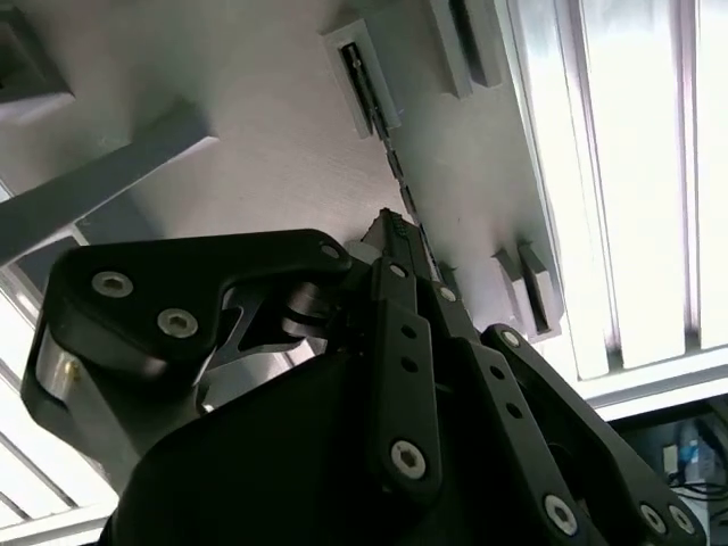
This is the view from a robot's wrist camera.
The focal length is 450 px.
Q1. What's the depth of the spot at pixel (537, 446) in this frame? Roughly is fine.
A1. 3 inches

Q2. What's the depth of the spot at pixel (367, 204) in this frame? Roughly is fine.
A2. 8 inches

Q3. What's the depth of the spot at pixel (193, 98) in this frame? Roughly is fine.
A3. 7 inches

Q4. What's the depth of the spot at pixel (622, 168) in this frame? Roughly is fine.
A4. 7 inches

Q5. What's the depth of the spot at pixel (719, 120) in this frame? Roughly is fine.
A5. 7 inches

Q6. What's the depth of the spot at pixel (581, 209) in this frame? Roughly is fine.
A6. 8 inches

